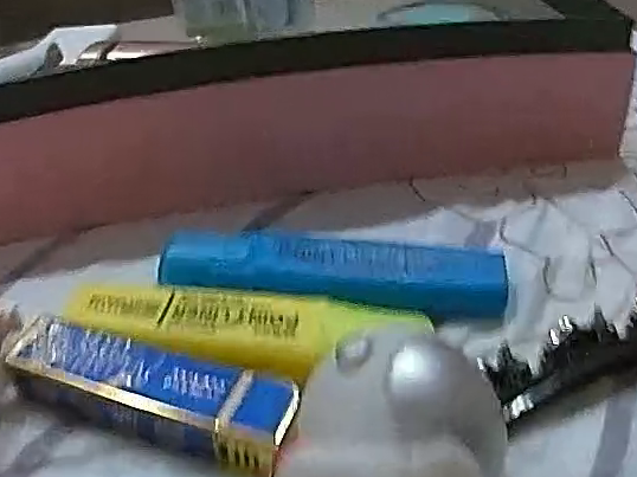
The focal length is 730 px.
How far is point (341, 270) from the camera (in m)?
0.21
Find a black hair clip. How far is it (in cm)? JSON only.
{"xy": [607, 339], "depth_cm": 18.6}
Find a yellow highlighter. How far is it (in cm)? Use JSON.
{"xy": [242, 320], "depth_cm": 19.3}
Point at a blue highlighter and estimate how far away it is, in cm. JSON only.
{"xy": [336, 272], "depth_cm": 20.7}
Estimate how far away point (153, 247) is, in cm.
24.0
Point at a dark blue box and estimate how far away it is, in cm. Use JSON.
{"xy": [150, 392], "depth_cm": 17.4}
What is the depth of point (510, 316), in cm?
20.6
